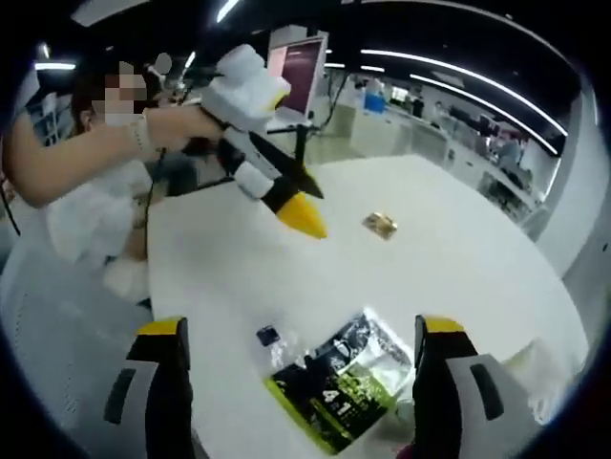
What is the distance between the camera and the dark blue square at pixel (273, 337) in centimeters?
20.8cm
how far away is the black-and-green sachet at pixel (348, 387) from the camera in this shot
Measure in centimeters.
16.4cm
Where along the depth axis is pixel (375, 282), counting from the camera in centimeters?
28.3cm
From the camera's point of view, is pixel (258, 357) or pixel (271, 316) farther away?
pixel (271, 316)
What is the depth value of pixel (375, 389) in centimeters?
16.0cm
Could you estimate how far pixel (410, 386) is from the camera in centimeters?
16.0cm
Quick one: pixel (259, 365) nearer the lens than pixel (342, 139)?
yes
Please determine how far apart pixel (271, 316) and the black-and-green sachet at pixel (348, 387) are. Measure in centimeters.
12.6cm
